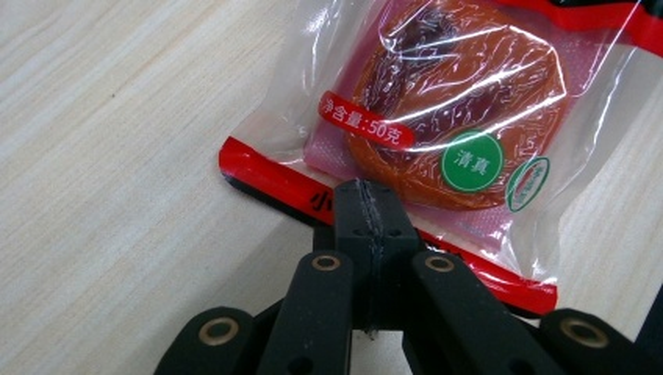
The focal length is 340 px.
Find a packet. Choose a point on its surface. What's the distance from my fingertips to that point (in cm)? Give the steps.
Where the fingertips would meet: at (362, 207), depth ≈ 11.2 cm
Packet: at (440, 97), depth ≈ 10.0 cm
Forward = object depth - fingertip depth = 10.0 - 11.2 = -1.2 cm
Right of the fingertips ≈ 2.2 cm
Down from the fingertips ≈ -3.3 cm
Distance = sqrt(forward^2 + right^2 + down^2) = sqrt((-1.2)^2 + 2.2^2 + (-3.3)^2) = 4.1 cm
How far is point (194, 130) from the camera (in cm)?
11.9
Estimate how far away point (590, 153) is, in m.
0.13
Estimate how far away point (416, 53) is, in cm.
10.1
